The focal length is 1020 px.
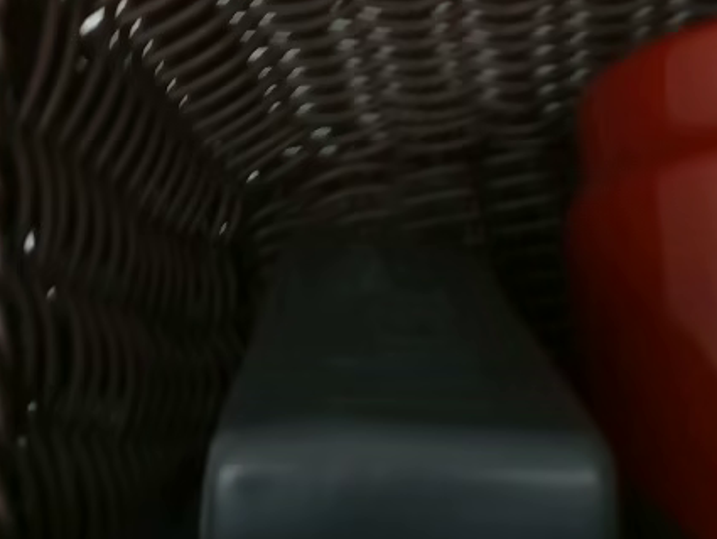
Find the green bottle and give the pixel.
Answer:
(405, 477)

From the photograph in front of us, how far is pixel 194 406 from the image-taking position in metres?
0.22

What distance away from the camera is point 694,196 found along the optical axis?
0.15 m

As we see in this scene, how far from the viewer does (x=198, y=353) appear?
0.23m

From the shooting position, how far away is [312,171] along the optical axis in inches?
9.56

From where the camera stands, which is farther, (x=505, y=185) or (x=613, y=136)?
(x=505, y=185)

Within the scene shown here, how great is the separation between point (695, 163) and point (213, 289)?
0.381 ft

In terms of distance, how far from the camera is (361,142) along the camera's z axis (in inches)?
9.41

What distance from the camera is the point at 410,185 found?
243mm

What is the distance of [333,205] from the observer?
0.799ft

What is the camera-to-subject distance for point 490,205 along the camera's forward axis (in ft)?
0.79

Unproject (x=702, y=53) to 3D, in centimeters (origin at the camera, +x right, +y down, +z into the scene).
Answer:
(5.4, -3.4, 16.1)

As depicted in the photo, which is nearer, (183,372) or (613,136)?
(613,136)

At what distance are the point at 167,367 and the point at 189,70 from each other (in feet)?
0.20

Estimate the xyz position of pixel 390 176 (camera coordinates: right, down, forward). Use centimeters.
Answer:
(0.8, -2.2, 24.3)

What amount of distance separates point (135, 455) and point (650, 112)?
0.362 ft
